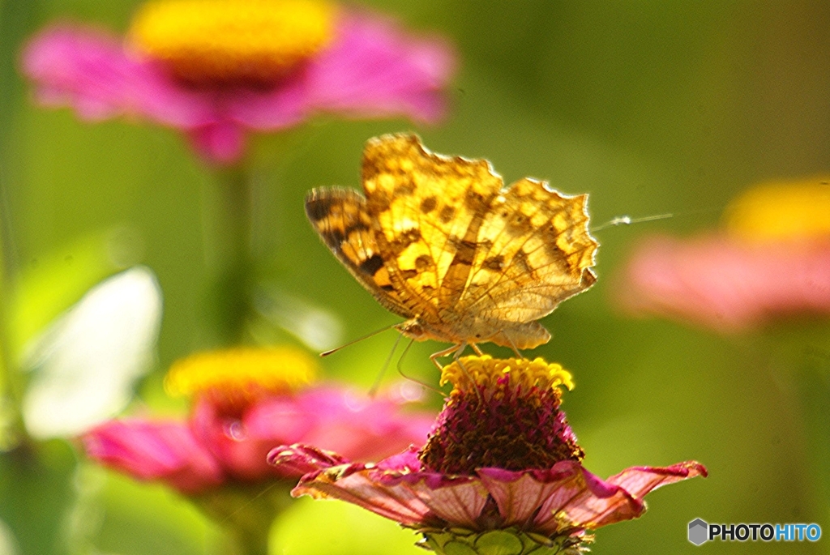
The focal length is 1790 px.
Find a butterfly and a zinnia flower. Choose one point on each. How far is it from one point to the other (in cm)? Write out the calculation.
Butterfly: pixel (457, 245), depth ≈ 26.7 cm
Zinnia flower: pixel (491, 468), depth ≈ 23.1 cm
Gap in the image plane ≈ 3.0 cm
Depth gap = 26.7 - 23.1 = 3.6 cm
Total distance = √(gap in the image plane² + depth gap²) = √(3.0² + 3.6²) = 4.7 cm
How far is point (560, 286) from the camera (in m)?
0.265
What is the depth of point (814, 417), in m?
0.377
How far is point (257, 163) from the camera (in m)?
0.387
